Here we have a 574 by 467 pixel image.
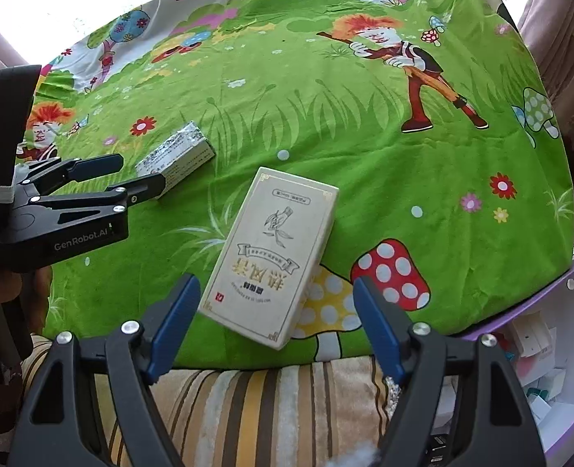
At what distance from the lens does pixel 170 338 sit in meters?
0.08

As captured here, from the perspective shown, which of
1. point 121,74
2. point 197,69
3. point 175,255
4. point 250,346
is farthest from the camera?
point 121,74

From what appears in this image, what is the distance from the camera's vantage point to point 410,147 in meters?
0.20

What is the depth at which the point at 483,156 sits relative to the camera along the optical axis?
0.18m

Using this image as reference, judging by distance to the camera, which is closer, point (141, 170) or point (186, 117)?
point (141, 170)

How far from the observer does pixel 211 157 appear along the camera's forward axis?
22.1 cm

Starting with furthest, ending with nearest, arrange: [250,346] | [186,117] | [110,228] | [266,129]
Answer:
[186,117]
[266,129]
[250,346]
[110,228]

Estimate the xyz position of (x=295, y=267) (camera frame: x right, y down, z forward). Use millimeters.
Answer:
(4, 18, 132)

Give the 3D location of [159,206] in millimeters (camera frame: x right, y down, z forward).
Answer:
(-118, -23, 214)

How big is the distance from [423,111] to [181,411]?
323 millimetres

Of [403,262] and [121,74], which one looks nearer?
[403,262]

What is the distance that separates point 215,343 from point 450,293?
17.9cm

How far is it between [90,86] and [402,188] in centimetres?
57.3

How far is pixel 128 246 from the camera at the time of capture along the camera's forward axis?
0.681 ft

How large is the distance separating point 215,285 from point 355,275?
0.320 ft

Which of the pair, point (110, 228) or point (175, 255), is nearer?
point (110, 228)

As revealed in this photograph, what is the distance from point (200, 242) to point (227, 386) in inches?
4.48

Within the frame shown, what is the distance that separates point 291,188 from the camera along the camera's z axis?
14.5 cm

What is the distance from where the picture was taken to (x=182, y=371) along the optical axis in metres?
0.17

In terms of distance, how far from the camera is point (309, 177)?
20.2cm

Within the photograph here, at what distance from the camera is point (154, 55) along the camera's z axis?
319 millimetres

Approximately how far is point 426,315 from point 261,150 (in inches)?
7.53

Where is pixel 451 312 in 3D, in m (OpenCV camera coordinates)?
(0.123, 0.062, 0.155)
